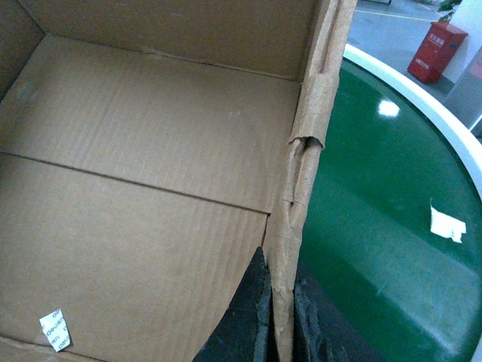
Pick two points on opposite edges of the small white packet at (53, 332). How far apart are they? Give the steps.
Actual size ≈ 1.8 cm
Edge pixels: (45, 335), (67, 327)
Size in the image = sqrt((67 - 45)^2 + (335 - 327)^2) = 23 px
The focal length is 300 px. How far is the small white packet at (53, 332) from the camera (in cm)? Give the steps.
Distance = focal length * actual size / size in the image = 300 * 1.8 / 23 = 23.5 cm
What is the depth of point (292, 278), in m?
0.087
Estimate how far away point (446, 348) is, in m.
0.450
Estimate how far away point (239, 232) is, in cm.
26.9
